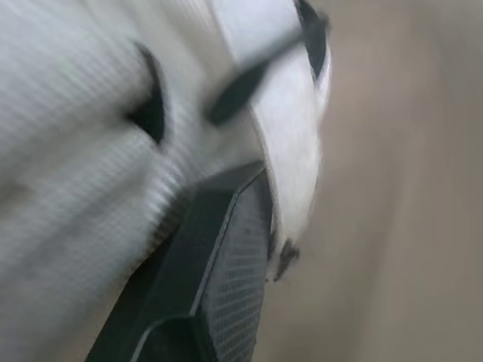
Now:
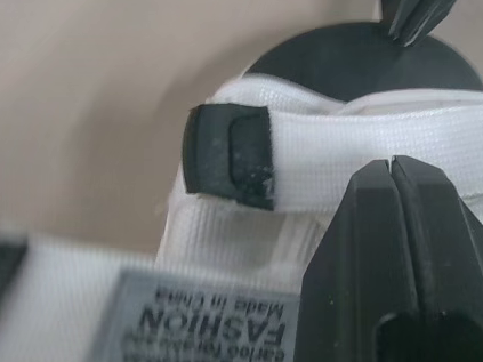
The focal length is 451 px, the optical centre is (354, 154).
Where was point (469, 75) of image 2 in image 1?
hidden
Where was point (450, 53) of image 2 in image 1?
out of view
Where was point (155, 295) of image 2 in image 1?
out of view
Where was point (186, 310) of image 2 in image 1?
out of view
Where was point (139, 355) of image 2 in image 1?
out of view
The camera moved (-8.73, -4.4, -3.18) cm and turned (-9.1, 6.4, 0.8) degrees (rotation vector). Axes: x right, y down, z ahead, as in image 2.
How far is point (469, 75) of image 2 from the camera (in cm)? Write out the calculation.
Same point in image 1: hidden, so can't triangulate
Depth by eye ~ 17.3 cm
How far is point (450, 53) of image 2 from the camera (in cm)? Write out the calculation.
Same point in image 1: out of view, so can't triangulate
Depth by eye ~ 17.4 cm
